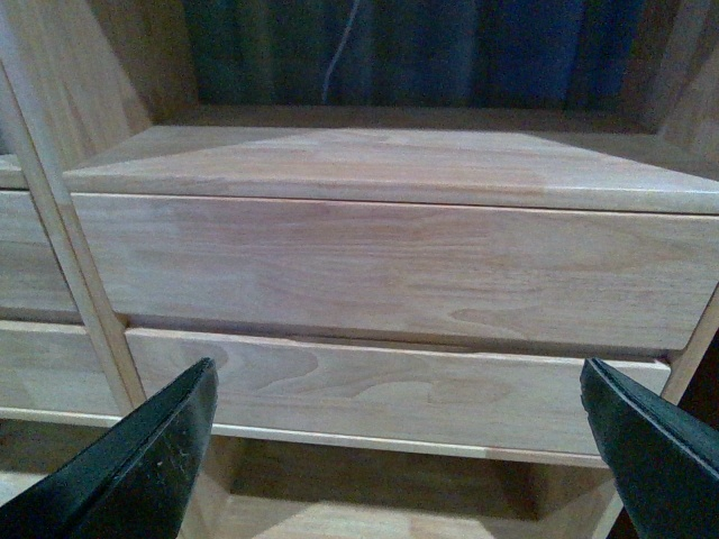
> Which object has the greater depth, point [275, 25] or point [111, 154]?
point [275, 25]
> Camera-to-point [224, 343] range, in centimetres? Number only.
46.9
> Which is further off, point [19, 82] or point [677, 430]?
point [19, 82]
> the depth at point [564, 301], in centimetres? Number only.
38.9
